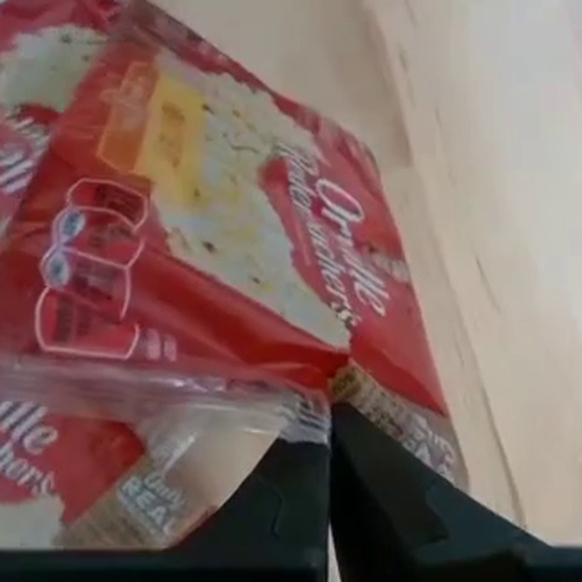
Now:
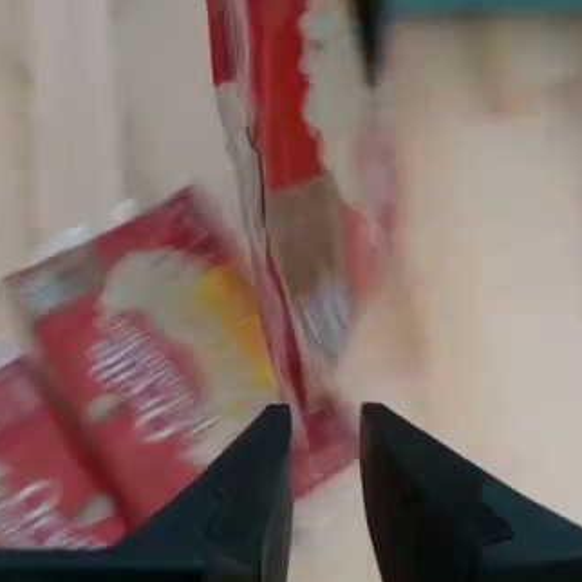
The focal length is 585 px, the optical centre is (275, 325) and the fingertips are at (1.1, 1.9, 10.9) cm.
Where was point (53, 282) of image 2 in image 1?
out of view
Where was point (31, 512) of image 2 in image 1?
out of view
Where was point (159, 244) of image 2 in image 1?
[58, 20]
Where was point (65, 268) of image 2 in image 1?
out of view
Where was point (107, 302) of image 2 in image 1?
out of view
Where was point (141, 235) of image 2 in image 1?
[31, 13]
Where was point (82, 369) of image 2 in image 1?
out of view
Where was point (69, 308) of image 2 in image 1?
out of view
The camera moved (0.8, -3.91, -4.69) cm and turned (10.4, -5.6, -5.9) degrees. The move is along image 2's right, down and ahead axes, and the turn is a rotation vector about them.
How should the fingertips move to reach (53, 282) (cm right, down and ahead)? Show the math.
Same point in image 1: out of view, so can't triangulate
Estimated depth ≈ 27.2 cm
Right of the camera = (x - centre x) · depth / focal length = (53 - 275) · 27.2 / 585 = -10.3 cm
Down from the camera = (y - centre y) · depth / focal length = (282 - 325) · 27.2 / 585 = -2.0 cm
From the fingertips = (right, down, depth) - fingertips = (-10.3, -2.0, 27.2) - (1.1, 1.9, 10.9) = (-11.4, -3.9, 16.3) cm
Between the fingers? no
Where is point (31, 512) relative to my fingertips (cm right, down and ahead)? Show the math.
Same point in image 1: out of view, so can't triangulate
Estimated depth ≈ 24.1 cm
Right of the camera = (x - centre x) · depth / focal length = (31 - 275) · 24.1 / 585 = -10.1 cm
Down from the camera = (y - centre y) · depth / focal length = (512 - 325) · 24.1 / 585 = 7.7 cm
From the fingertips = (right, down, depth) - fingertips = (-10.1, 7.7, 24.1) - (1.1, 1.9, 10.9) = (-11.2, 5.8, 13.2) cm
Between the fingers? no
